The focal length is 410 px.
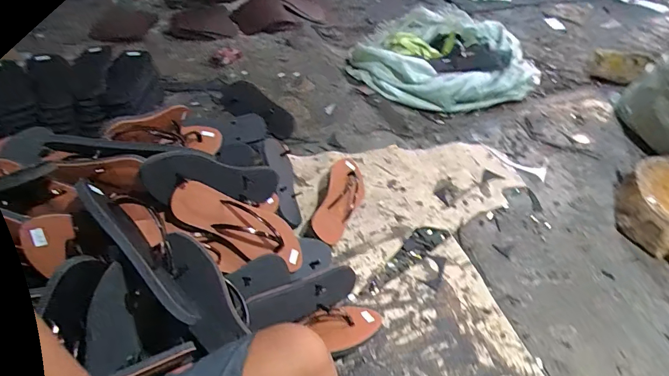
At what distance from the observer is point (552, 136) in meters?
1.216

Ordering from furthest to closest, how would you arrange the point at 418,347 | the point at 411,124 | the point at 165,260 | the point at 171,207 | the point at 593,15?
the point at 593,15, the point at 411,124, the point at 418,347, the point at 171,207, the point at 165,260

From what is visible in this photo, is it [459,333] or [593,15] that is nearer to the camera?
[459,333]

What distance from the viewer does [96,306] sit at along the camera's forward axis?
1.701 feet

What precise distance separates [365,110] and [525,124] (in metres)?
0.493

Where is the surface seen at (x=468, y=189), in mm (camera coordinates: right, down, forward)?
(326, 5, 994)

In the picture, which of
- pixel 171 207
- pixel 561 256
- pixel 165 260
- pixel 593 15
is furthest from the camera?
pixel 593 15

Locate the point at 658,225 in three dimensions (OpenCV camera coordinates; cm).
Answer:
(68.7, 7.9, 86.9)

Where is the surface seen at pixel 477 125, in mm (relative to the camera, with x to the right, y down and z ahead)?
(426, -185, 1221)

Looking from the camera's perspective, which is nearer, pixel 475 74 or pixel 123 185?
pixel 123 185

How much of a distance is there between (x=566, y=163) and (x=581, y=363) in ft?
1.918

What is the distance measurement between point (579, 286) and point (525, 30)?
151.1cm

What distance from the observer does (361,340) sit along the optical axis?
0.648 metres

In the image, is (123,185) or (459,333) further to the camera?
(459,333)

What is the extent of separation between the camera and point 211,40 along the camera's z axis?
1390 millimetres

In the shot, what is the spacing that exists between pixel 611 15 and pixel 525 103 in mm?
1479

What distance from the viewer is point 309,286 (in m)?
0.651

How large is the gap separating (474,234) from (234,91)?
722 millimetres

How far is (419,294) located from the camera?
0.763 metres

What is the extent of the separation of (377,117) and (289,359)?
82.0 cm

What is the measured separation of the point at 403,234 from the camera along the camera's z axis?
2.823ft

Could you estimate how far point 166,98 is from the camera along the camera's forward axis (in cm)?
115.2

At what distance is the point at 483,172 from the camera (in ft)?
3.442
